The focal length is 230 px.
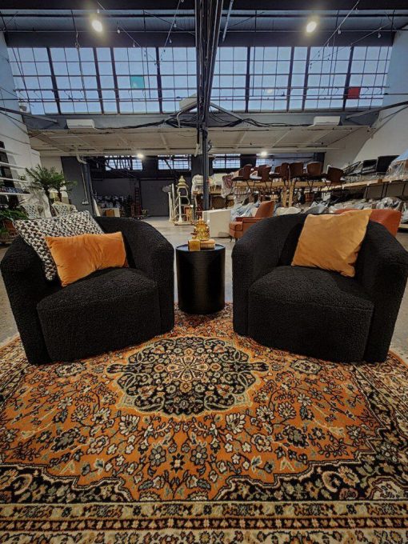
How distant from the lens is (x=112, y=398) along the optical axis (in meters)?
1.12

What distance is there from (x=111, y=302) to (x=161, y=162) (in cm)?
1635

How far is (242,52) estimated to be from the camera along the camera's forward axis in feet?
26.5

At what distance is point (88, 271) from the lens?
1.59 metres

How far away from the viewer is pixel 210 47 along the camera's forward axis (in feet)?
12.6

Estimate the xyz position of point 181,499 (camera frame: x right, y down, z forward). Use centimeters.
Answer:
(-7, 73, 73)

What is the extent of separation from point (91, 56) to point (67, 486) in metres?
11.5

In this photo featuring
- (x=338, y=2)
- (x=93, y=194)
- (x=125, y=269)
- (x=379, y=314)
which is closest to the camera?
(x=379, y=314)

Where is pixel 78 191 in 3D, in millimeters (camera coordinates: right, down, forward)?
(-6418, -4121, 11594)

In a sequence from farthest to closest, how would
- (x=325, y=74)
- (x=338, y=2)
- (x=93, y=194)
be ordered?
(x=93, y=194) → (x=325, y=74) → (x=338, y=2)

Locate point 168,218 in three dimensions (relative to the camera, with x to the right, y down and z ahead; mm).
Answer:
(-2373, -3547, 15078)

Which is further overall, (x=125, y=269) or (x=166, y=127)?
(x=166, y=127)

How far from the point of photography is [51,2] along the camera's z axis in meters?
5.72

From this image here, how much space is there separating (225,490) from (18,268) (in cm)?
137

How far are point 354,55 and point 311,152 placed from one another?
3679 mm

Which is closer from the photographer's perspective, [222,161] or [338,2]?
[338,2]

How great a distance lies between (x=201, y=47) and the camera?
3.87 meters

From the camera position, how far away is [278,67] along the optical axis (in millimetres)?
8086

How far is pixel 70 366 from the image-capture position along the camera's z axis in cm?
135

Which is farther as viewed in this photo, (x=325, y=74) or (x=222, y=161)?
(x=222, y=161)

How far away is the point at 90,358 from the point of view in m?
1.40

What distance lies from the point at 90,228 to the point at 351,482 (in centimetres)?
205

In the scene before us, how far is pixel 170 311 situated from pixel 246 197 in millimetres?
8126
